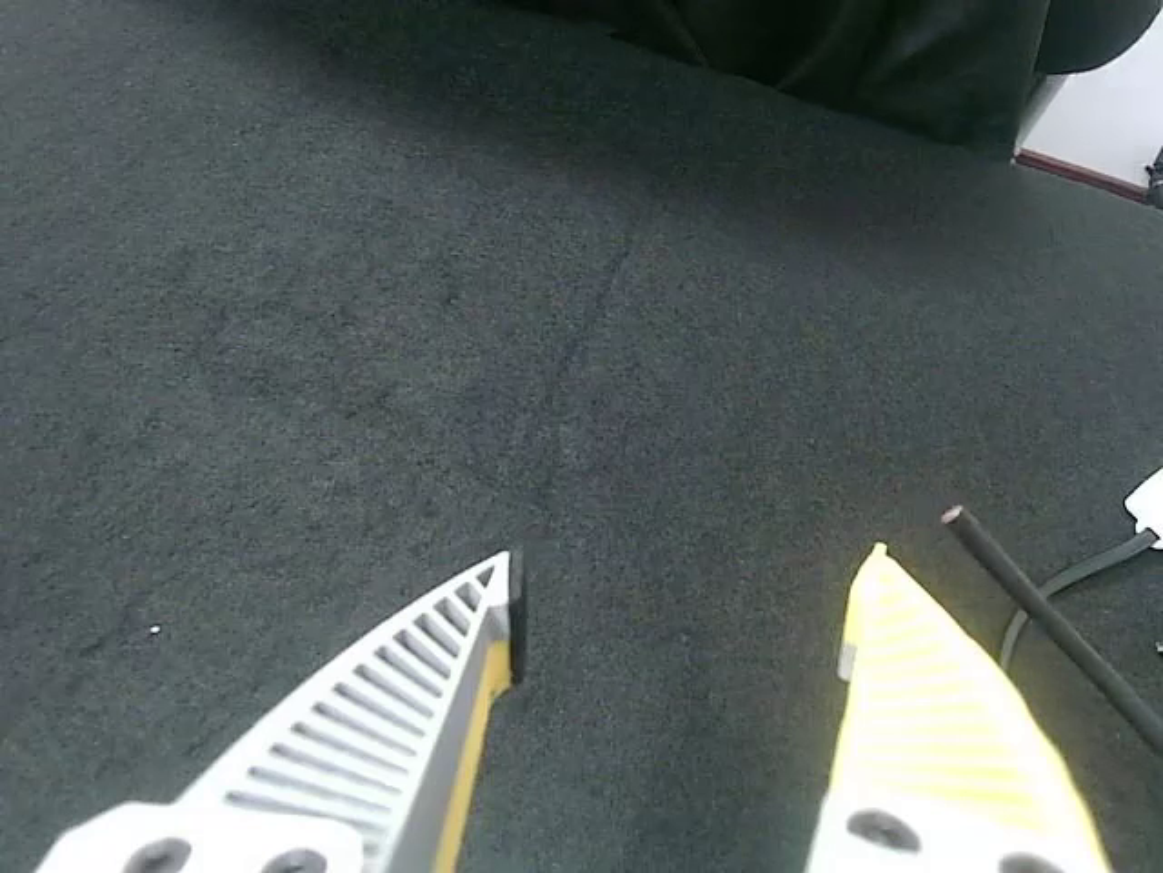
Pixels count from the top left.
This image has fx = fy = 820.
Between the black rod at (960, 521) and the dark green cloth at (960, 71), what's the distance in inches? 9.5 inches.
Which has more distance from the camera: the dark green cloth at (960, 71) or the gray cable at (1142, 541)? The dark green cloth.
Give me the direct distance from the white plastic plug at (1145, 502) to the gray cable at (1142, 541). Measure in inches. 0.5 inches.
